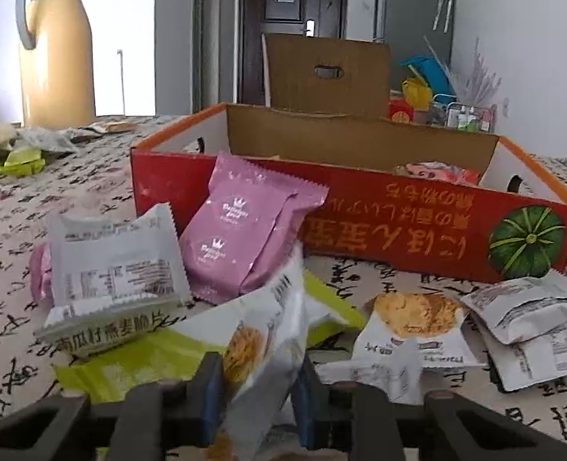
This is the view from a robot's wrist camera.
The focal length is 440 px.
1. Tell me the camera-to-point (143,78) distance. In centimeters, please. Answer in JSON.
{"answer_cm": 269.5}
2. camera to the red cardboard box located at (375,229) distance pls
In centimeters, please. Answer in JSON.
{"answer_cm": 29.0}
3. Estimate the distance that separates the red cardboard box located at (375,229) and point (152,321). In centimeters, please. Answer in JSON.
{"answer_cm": 16.0}
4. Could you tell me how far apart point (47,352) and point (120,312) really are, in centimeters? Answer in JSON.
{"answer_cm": 6.4}
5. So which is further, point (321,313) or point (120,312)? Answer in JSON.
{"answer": "point (321,313)"}
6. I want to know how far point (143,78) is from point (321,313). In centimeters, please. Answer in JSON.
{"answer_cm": 284.8}
